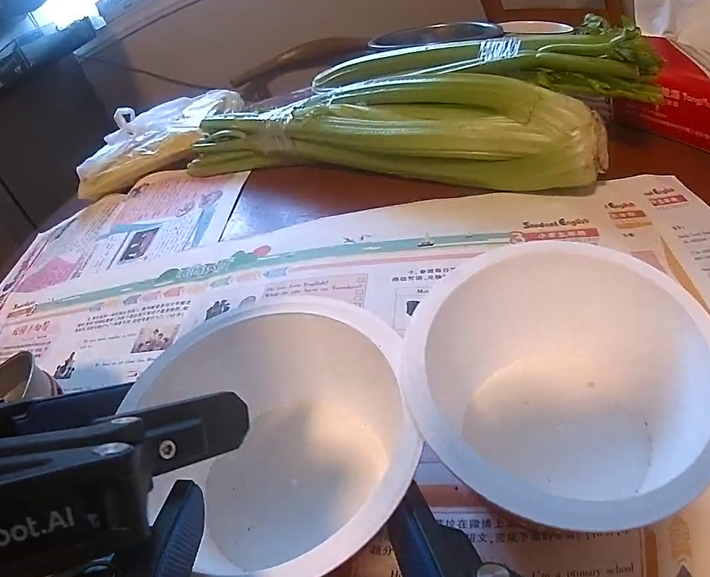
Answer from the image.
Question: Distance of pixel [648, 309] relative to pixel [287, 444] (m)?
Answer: Close to 0.144 m.

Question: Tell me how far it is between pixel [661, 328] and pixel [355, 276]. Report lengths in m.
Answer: I get 0.163 m.

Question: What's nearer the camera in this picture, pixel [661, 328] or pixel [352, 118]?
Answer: It looks like pixel [661, 328] is nearer.

